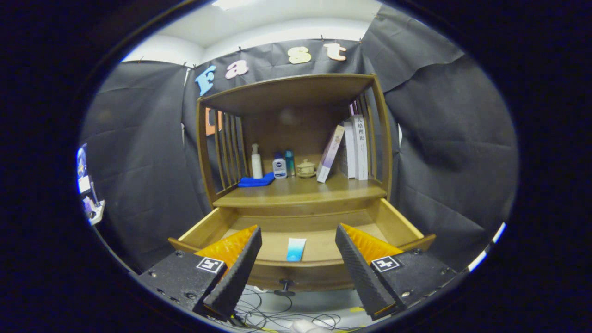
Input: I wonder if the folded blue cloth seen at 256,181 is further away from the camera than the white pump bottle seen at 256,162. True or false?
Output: False
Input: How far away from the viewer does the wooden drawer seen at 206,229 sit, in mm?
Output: It's 310 millimetres away.
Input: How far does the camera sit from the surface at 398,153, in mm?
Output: 893 millimetres from the camera.
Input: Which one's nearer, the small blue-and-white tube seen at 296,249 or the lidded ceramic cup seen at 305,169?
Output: The closer one is the small blue-and-white tube.
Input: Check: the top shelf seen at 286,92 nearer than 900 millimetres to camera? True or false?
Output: True
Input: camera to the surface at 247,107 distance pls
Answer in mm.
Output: It's roughly 527 millimetres from the lens.
